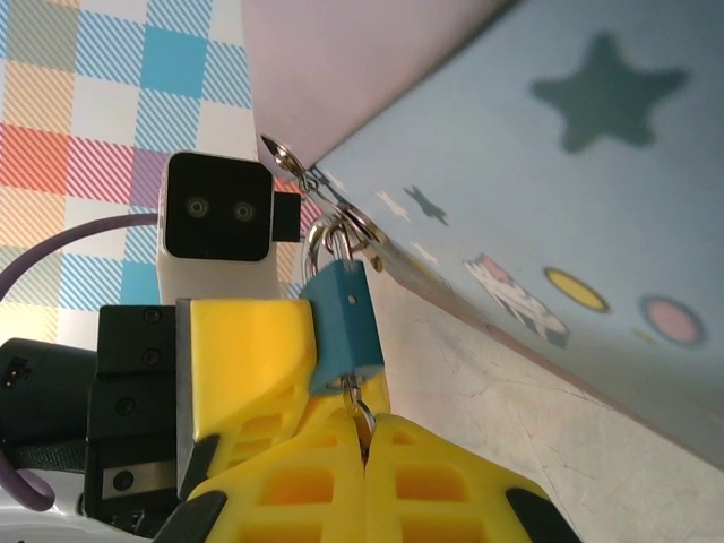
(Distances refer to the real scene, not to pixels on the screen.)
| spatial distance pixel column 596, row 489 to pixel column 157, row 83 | 720 millimeters |
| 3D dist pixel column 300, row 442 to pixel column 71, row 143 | 730 millimeters |
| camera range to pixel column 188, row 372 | 107 millimeters |
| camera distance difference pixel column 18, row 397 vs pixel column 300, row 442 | 109 millimeters |
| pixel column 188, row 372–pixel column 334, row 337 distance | 41 millimeters |
